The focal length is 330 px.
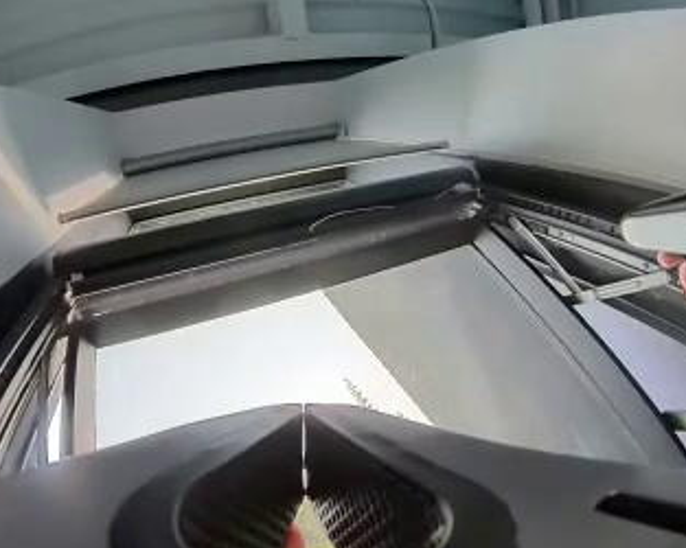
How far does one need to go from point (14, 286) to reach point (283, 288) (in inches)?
13.53

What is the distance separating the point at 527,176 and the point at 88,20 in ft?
5.179

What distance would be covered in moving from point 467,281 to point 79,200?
2.389ft

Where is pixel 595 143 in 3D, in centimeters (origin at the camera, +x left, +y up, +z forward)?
(-36.6, 17.8, 40.0)

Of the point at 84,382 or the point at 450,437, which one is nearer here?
the point at 450,437

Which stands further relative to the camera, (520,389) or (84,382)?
(520,389)

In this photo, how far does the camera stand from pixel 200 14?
104.0 centimetres

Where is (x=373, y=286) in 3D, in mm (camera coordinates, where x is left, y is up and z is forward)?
(-48, -19, 516)

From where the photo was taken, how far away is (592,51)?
340 millimetres

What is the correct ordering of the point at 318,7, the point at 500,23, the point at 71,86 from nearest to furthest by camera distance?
1. the point at 71,86
2. the point at 318,7
3. the point at 500,23

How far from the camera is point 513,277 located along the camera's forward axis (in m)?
0.527

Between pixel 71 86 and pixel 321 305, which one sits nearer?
pixel 321 305

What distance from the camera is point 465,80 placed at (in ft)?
1.871

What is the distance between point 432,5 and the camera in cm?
129.4

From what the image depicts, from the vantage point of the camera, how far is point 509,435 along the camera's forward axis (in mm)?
376

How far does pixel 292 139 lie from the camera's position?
1.062 m

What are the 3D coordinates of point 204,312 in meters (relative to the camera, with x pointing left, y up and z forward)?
(0.189, -0.055, 0.435)

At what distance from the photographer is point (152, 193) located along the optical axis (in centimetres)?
48.2

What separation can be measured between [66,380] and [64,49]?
4.535ft

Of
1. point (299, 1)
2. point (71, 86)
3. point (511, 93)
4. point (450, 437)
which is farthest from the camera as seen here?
point (299, 1)

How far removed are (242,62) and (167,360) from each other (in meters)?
1.091

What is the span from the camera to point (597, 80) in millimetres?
355

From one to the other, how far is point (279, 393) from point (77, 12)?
156.8 cm
